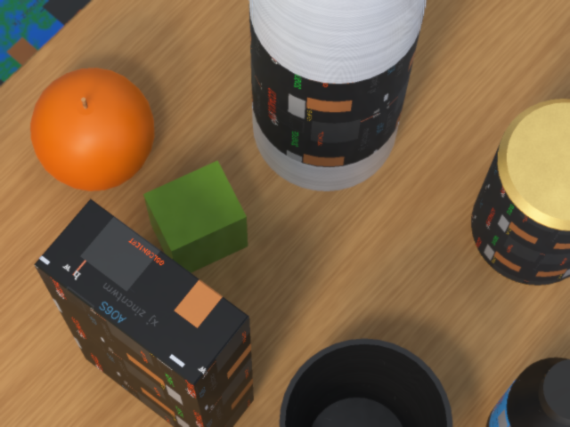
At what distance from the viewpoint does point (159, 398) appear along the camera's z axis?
2.357 ft

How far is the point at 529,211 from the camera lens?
71.3 centimetres

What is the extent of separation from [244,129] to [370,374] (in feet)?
0.588

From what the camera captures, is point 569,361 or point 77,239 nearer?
point 77,239

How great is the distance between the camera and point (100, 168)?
780mm

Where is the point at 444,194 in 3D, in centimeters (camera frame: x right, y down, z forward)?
(9.6, -1.1, 83.0)

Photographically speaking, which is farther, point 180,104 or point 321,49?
point 180,104

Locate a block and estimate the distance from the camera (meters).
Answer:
[198,218], 0.766 meters

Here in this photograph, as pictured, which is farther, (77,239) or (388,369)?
(388,369)

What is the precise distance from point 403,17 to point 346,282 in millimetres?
217

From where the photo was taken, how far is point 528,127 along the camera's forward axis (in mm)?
726

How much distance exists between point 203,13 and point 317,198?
0.142 metres

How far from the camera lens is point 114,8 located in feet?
2.849

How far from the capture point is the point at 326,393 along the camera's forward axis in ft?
2.509

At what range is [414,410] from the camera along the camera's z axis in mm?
754

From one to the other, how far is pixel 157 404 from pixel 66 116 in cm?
16.8

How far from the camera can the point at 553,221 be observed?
0.710m

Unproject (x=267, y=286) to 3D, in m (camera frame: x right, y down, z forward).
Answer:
(-0.010, 0.043, 0.810)
